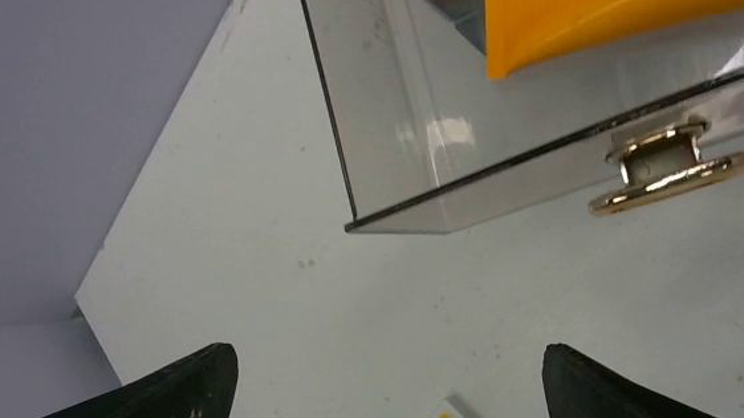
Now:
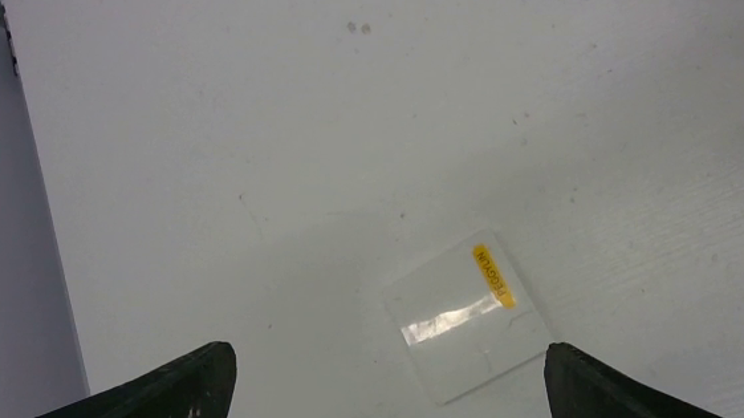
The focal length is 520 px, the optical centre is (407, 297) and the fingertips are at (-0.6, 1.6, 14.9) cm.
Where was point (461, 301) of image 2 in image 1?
out of view
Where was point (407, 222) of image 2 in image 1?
[391, 403]
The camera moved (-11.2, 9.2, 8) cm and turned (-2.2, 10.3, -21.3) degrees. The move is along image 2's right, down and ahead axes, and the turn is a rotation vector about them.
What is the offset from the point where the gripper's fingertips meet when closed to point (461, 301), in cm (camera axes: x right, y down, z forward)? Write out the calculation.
Same point in image 1: out of view, so can't triangulate
Depth: about 30.3 cm
Right of the camera = (x - centre x) * depth / focal length = (461 - 407) * 30.3 / 520 = 3.1 cm
Down from the camera = (y - centre y) * depth / focal length = (301 - 297) * 30.3 / 520 = 0.2 cm
From the fingertips = (right, down, depth) - fingertips = (3.1, 0.2, 30.3) - (-0.6, 1.6, 14.9) = (3.7, -1.4, 15.4) cm
Between the fingers? no
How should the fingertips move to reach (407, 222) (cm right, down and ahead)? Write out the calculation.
Same point in image 1: (391, 403)
Lens distortion: small
With the camera's turn undone = (391, 403) rotated by (2.2, -10.3, 21.3) degrees = (263, 355)
Shift in x = 263 - 407 = -144 px
Pixels from centre = 263 - 407 = -144 px
Depth = (focal length * move right - pixels from centre * move ahead) / shift = (520 * (-11.2) - (-144) * 8) / (-144) = (-5824 - (-1152)) / (-144) = -4672 / (-144) = 32.4 cm
Right of the camera = (x - centre x) * depth / focal length = (407 - 407) * 32.4 / 520 = 0.0 cm
Down from the camera = (y - centre y) * depth / focal length = (222 - 297) * 32.4 / 520 = -4.7 cm
From the fingertips = (right, down, depth) - fingertips = (0.0, -4.7, 32.4) - (-0.6, 1.6, 14.9) = (0.6, -6.3, 17.5) cm
Between the fingers? no
